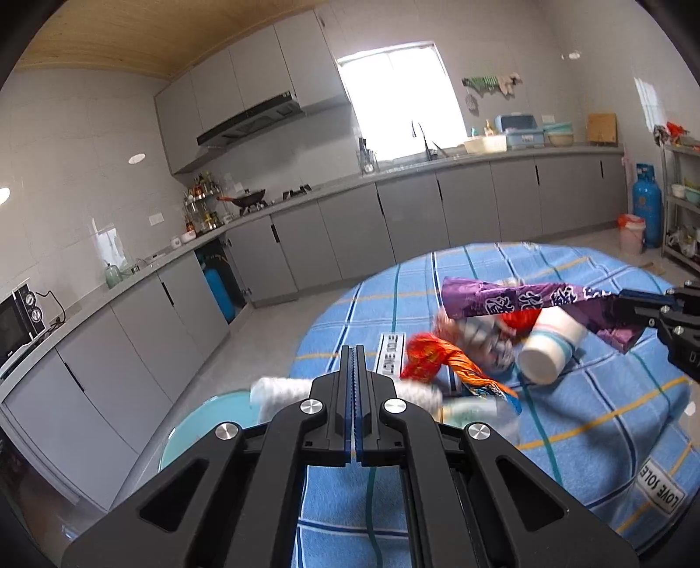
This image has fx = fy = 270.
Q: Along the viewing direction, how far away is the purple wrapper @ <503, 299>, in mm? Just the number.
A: 203
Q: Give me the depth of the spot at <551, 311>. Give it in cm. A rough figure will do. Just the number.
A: 23
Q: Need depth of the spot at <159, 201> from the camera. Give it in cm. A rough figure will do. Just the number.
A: 188
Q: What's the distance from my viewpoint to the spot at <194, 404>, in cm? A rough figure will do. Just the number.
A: 125
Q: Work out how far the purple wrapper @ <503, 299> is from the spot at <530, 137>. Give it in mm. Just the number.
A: 2358
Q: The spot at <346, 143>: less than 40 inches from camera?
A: no
